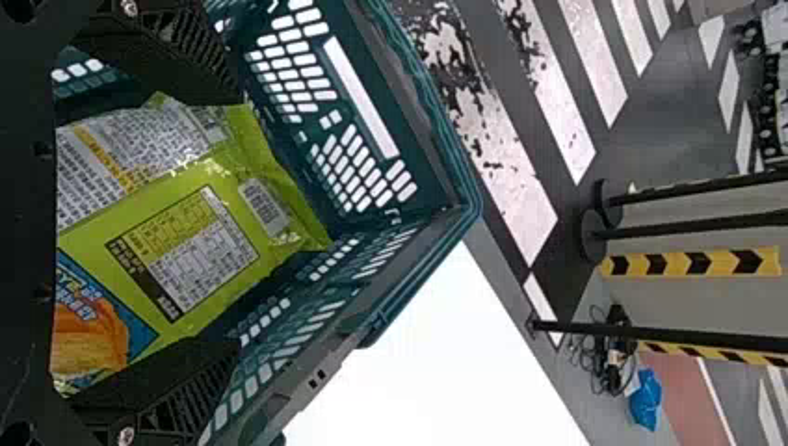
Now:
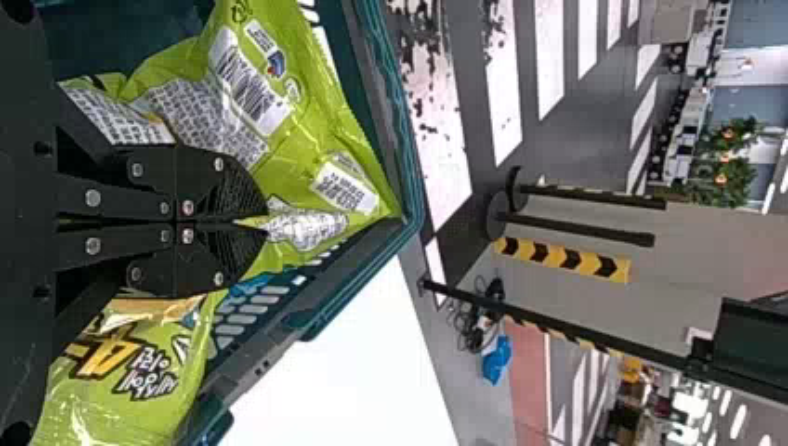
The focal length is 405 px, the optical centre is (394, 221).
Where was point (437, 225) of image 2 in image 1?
[530, 260]
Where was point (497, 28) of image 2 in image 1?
[534, 53]
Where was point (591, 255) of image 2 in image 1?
[722, 252]
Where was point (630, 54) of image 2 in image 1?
[690, 36]
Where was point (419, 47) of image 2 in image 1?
[461, 92]
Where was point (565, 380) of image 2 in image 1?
[746, 416]
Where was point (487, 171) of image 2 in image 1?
[568, 192]
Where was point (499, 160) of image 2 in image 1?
[577, 178]
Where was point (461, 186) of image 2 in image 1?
[544, 214]
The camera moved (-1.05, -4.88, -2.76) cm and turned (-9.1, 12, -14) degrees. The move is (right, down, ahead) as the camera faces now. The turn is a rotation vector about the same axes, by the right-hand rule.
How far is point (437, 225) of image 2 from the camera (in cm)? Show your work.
Match in image 1: (530, 260)
Lens distortion: small
Corrected for the turn = (530, 260) rotated by (9.1, -12, 14) degrees = (436, 216)
Parallax in y = 216 - 225 = -9 px, too small to triangulate
Depth by eye ≈ 206.8 cm
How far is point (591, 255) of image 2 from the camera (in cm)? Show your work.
Match in image 1: (722, 252)
Lens distortion: small
Corrected for the turn = (722, 252) rotated by (9.1, -12, 14) degrees = (591, 247)
Parallax in y = 247 - 255 = -8 px, too small to triangulate
Depth by eye ≈ 229.1 cm
